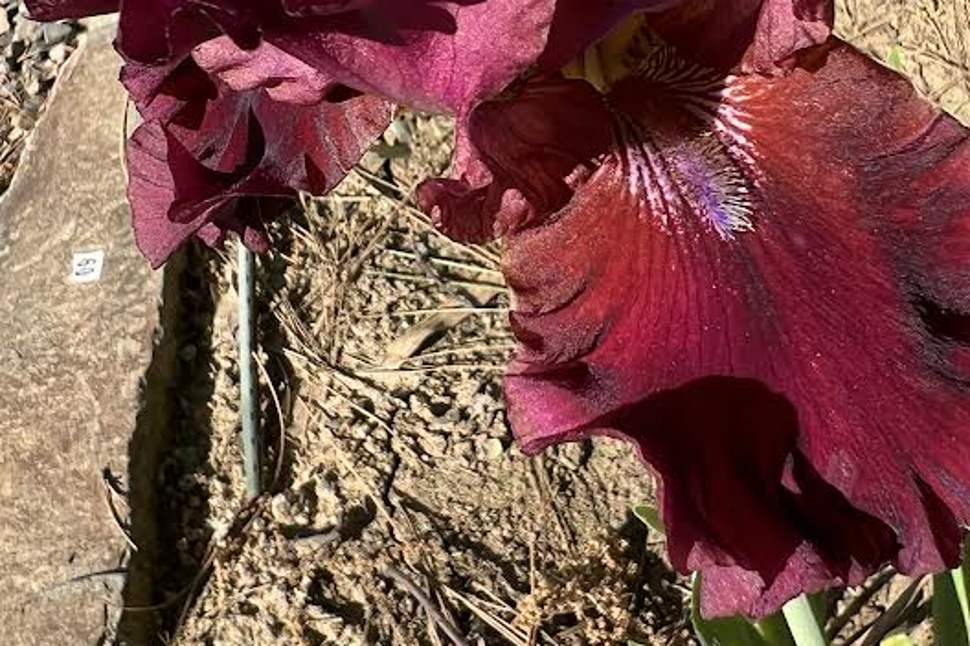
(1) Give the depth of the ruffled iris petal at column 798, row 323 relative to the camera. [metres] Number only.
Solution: 0.320
